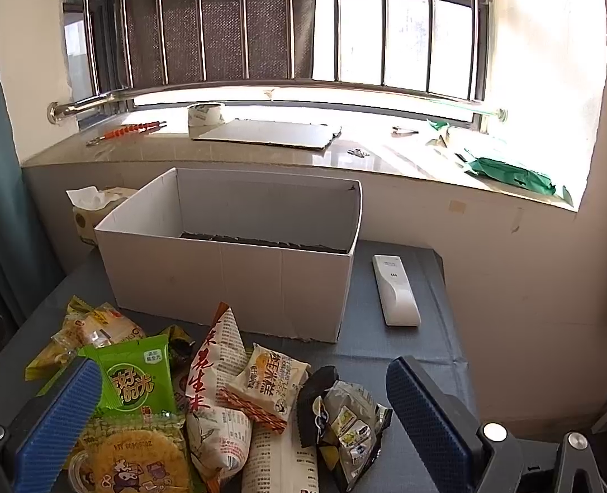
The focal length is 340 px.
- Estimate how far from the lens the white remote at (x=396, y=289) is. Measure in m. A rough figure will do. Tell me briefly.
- The range from the camera to the white remote at (x=396, y=289) is 0.43 m.
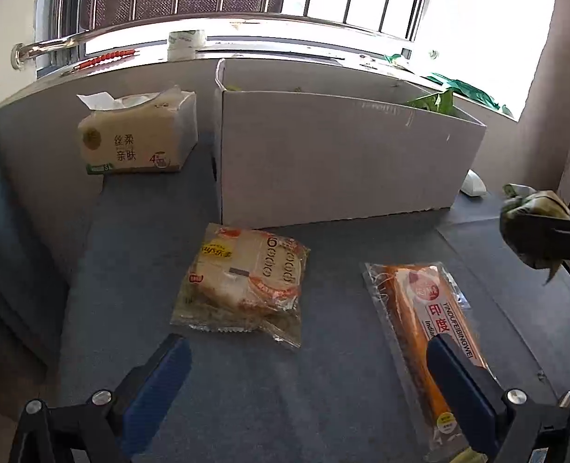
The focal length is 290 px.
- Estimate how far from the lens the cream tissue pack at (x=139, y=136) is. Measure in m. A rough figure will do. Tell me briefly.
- The range from the camera to the cream tissue pack at (x=139, y=136) is 0.28 m.
